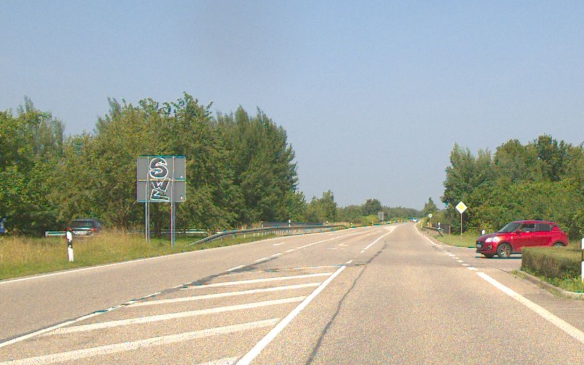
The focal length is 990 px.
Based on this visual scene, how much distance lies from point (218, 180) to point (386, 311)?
57.1m

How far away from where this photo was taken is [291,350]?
11.6 metres

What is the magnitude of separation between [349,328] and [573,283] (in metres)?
8.38

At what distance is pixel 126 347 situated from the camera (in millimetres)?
11984

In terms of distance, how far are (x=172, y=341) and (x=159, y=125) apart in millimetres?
59017

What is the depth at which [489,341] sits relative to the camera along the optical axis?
40.4ft

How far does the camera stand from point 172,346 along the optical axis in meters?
12.1

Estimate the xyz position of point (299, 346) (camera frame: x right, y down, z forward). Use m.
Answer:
(0.09, 1.89, 11.98)

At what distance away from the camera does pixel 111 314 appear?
16.1 m

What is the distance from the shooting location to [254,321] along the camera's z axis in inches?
586

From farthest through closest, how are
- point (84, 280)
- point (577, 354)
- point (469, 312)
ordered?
1. point (84, 280)
2. point (469, 312)
3. point (577, 354)

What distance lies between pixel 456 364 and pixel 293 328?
397 centimetres

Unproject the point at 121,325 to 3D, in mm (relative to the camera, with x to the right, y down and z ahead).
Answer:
(-2428, 1955, 14482)

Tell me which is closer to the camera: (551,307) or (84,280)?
(551,307)

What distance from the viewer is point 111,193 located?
63841 mm

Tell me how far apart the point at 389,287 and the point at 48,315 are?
8663mm

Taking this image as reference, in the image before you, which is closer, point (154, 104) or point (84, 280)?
point (84, 280)

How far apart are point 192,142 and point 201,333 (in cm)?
5945

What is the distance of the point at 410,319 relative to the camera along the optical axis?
49.3ft

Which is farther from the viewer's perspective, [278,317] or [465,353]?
[278,317]

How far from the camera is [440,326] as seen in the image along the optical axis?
14266mm

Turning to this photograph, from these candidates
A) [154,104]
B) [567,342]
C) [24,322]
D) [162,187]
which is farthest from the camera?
[154,104]

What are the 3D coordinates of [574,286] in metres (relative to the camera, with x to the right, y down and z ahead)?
(5.85, 2.05, 20.02)
